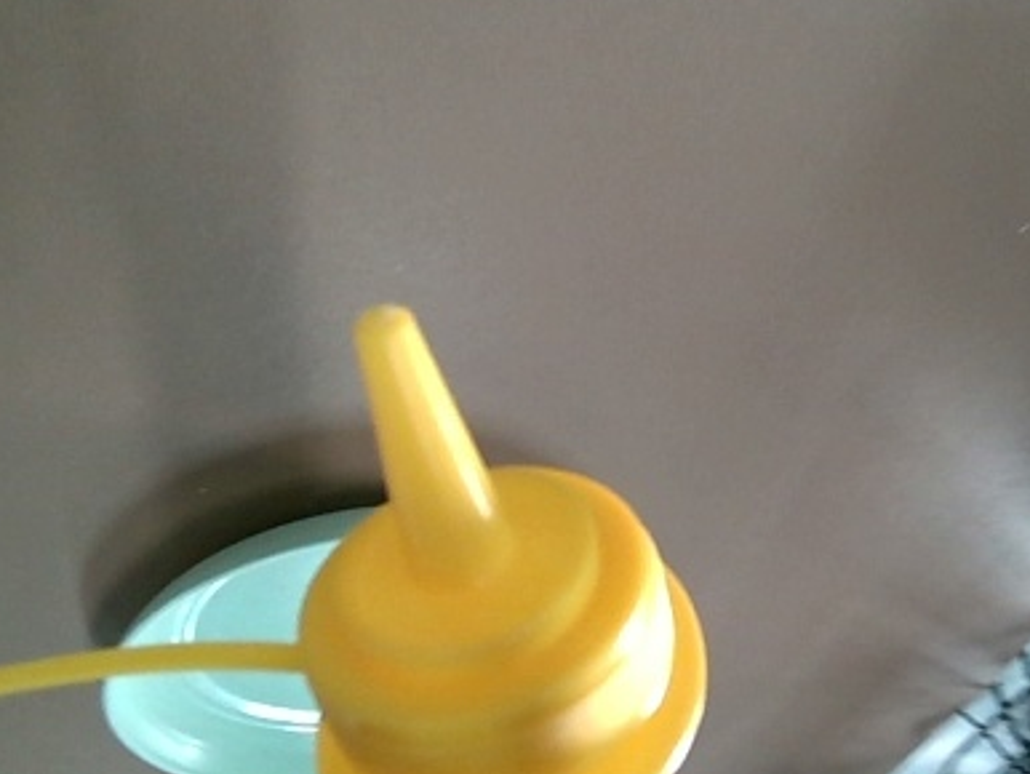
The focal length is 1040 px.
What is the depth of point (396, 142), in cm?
27.0
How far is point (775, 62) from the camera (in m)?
0.28
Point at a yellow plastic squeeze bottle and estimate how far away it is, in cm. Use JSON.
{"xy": [497, 636], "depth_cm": 10.1}
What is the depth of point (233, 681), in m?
0.43
